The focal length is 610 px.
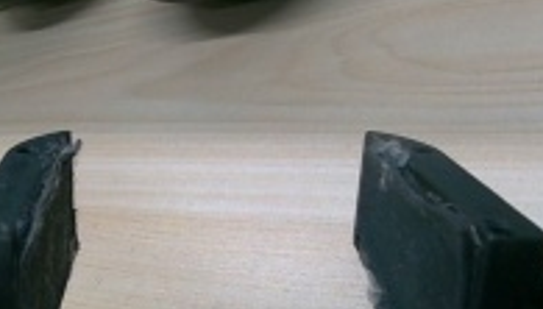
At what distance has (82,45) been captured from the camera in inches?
10.22

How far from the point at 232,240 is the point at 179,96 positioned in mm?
69

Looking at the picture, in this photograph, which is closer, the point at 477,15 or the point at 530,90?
the point at 530,90

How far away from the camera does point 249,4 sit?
234 mm

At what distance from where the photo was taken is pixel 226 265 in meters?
0.158

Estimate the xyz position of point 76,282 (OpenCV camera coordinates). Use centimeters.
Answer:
(-5.6, 3.7, 17.0)

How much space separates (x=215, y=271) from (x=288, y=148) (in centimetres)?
4.2

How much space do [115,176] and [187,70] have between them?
5.0 cm

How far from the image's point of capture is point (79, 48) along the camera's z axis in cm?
25.8

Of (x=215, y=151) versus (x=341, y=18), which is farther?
(x=341, y=18)

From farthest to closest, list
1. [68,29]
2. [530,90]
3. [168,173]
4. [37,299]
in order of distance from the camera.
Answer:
[68,29], [168,173], [530,90], [37,299]

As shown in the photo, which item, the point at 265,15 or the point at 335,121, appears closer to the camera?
the point at 335,121

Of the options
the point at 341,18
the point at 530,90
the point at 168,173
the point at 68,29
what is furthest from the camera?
the point at 68,29

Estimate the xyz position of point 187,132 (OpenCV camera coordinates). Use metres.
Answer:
(-0.028, -0.007, 0.197)

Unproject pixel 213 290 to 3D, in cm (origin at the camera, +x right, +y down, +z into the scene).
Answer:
(-1.5, 3.5, 15.4)

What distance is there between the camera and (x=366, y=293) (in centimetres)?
14.2

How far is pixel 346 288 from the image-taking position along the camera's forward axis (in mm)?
144

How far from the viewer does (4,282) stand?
66 mm

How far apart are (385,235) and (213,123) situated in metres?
0.109

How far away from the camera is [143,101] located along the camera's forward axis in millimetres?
217

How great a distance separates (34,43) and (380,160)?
23.1 cm

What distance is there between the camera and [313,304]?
0.471 ft
